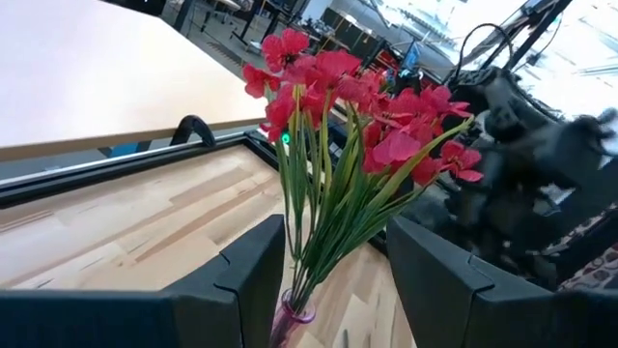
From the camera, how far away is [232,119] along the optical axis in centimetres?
90.2

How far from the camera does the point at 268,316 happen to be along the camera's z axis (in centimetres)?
8.4

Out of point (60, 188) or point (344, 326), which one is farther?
point (344, 326)

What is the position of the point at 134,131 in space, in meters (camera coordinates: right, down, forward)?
(-0.341, -0.086, 0.601)

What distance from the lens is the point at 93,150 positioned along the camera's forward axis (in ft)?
1.761

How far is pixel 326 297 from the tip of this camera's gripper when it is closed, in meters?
0.456

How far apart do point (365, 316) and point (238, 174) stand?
379mm

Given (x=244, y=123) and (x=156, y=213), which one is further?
(x=244, y=123)

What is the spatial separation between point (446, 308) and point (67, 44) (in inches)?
37.47

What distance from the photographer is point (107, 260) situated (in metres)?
0.368

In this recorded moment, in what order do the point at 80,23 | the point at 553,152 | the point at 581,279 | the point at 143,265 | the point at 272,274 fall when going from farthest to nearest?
the point at 80,23 → the point at 581,279 → the point at 143,265 → the point at 553,152 → the point at 272,274

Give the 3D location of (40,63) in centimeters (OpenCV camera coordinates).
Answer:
(-53.1, -22.2, 60.7)

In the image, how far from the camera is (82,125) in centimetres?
53.6

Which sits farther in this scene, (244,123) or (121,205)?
(244,123)

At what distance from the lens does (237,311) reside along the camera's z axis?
0.059 meters

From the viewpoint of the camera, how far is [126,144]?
593 mm

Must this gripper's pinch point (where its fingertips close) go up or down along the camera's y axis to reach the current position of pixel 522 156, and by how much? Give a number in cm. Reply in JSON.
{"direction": "up", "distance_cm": 4.1}

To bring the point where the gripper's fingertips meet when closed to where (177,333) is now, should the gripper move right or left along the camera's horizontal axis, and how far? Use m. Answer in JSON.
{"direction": "left", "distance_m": 0.026}

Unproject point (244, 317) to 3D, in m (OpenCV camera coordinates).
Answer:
(-0.014, 0.029, 0.063)

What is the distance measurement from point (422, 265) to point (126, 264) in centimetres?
40.0

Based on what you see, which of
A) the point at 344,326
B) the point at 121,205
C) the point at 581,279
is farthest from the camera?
the point at 581,279

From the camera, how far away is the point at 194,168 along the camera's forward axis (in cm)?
61.1

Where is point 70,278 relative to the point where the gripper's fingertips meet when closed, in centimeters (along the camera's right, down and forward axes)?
(-26.6, 9.0, 21.9)

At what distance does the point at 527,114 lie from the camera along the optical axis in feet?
1.207

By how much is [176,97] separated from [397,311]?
737 mm

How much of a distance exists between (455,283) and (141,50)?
3.645 ft

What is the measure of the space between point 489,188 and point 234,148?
57.0cm
